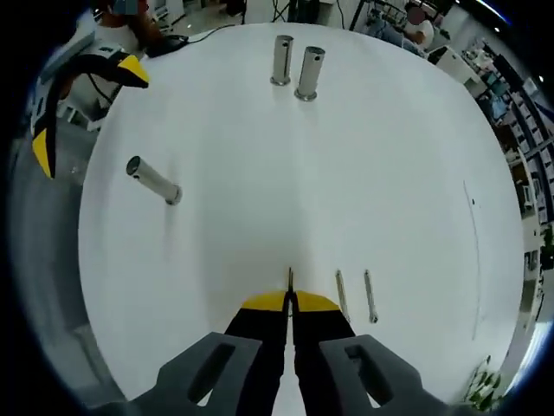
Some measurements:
Range to pixel <286, 87>? Measure in cm. A rough figure will do. Write numbers in words.
Nineteen centimetres
How big is the depth gap between pixel <243, 92> and the thin cotter pin near <289, 279>? Measure in cm. A rough figure will do. Write numbers in words.
Four centimetres
Estimate how far from the lens pixel <317, 239> is. Measure in cm. A rough figure will do. Write numbers in words.
Fifteen centimetres
Which one is less deep in the scene, pixel <161, 325> or pixel <375, 142>?
Pixel <161, 325>
Under 18 centimetres from the camera, pixel <275, 303>?
Yes
please estimate depth for pixel <354, 234>
Measure in cm. A rough figure will do. Write numbers in words.
Fifteen centimetres
Pixel <243, 92> to the thin cotter pin near <289, 279>, how far? Measure in cm. A rough figure will do. Write numbers in words.
Twenty centimetres
What's the spatial distance between pixel <161, 325> and pixel <275, 303>? Measure in cm. A rough figure will do. Write numbers in words.
Twelve centimetres
